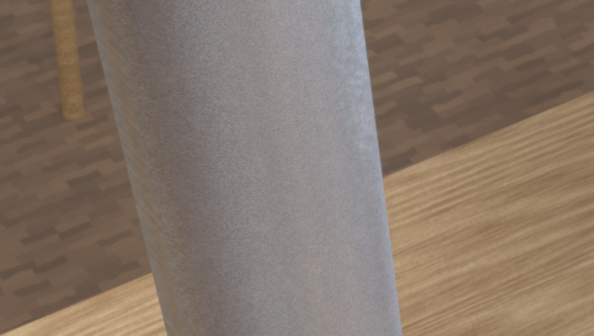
viewer distance to the spot at 500,127: 278.3 cm
the spot at 136,200 observed depth: 69.4 cm
the spot at 384,276 camera depth: 72.3 cm
farthest of the spot at 377,87 and the spot at 214,159: The spot at 377,87
